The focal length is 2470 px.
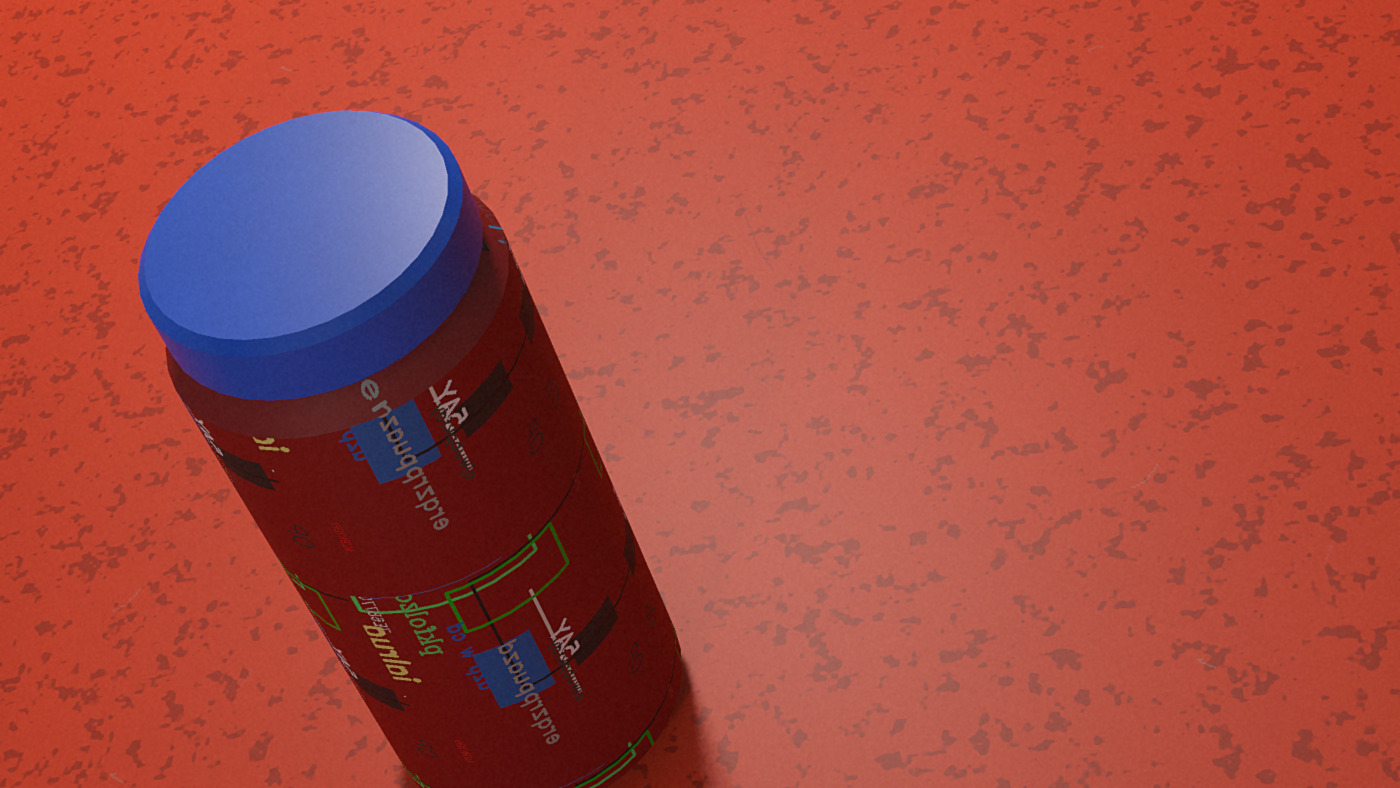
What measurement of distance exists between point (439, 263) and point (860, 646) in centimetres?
15.1

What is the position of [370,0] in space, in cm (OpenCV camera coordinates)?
(-9.5, -11.4, 71.5)

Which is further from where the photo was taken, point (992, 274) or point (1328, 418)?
point (992, 274)

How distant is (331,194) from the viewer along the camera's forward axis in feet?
1.399

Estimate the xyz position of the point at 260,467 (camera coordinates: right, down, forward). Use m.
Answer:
(-0.076, 0.013, 0.428)

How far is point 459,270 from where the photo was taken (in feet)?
1.372

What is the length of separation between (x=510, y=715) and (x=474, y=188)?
0.678 ft

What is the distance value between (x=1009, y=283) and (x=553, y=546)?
164 mm

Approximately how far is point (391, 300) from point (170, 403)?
231 mm

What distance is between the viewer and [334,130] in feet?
1.437

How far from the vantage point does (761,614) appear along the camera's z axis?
53.1 centimetres

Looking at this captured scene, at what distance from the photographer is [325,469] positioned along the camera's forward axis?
424mm

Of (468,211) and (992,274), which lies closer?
(468,211)

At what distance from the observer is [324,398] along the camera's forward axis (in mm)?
417

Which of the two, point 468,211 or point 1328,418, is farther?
point 1328,418

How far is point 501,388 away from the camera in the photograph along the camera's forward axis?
1.416 feet

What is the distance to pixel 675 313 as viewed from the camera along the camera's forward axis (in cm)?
59.9

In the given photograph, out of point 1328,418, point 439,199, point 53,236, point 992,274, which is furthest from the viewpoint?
point 53,236

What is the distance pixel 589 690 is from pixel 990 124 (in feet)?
0.669

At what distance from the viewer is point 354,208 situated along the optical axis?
16.63 inches

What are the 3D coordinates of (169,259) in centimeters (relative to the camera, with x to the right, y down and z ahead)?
(-9.1, -2.3, 42.6)

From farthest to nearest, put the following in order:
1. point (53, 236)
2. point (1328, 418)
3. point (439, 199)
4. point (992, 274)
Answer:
point (53, 236) → point (992, 274) → point (1328, 418) → point (439, 199)

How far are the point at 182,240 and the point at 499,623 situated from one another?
92mm
